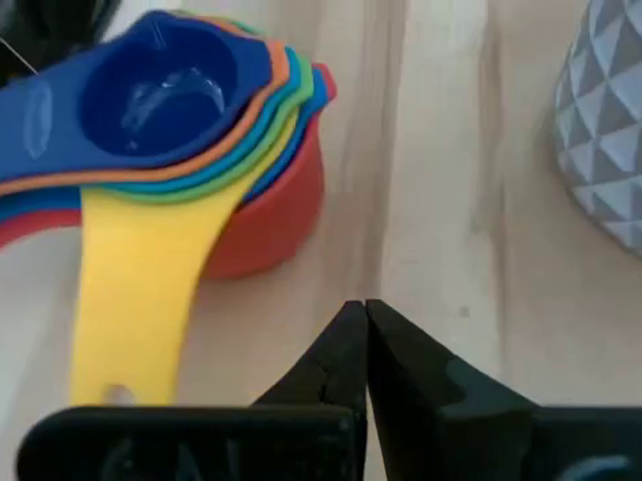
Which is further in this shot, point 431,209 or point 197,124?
point 431,209

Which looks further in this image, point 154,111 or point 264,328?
point 264,328

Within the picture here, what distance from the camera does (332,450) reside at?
1.38 inches

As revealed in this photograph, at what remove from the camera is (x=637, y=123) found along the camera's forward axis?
0.124 meters

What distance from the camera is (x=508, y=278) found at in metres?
0.164

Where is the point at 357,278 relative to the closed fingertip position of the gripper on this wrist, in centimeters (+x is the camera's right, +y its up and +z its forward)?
(0.5, 0.3, 6.5)

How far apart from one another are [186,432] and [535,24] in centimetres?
25.4

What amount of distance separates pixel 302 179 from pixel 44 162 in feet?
0.254

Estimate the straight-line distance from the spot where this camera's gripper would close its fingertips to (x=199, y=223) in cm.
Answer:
5.2

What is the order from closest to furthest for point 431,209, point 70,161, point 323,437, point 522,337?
point 323,437 → point 70,161 → point 522,337 → point 431,209

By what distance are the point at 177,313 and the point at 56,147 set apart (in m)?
0.064

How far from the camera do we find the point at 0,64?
0.661ft

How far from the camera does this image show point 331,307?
17.0 cm

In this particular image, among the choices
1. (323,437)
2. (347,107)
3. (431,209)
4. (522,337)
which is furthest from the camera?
(347,107)

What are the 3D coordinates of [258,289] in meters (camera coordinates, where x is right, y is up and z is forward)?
(-0.026, -0.020, 0.179)

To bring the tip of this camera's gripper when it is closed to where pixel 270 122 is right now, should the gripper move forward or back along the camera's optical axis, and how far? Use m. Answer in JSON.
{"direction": "forward", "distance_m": 0.020}

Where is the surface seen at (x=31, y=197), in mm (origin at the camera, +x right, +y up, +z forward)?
(-89, 13, 131)

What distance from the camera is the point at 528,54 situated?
21.1 centimetres

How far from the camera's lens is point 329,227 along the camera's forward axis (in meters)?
0.186

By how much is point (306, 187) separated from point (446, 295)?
0.221ft

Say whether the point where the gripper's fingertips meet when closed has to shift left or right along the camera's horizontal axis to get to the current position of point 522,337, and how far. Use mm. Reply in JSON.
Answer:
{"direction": "right", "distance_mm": 62}

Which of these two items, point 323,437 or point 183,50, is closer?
point 323,437

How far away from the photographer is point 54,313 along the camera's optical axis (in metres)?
0.189

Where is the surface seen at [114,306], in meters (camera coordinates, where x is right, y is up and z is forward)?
(-0.055, -0.018, 0.113)

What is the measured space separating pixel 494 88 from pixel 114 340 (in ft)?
0.631

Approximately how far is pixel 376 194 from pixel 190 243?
94 mm

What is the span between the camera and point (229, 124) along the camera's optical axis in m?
0.127
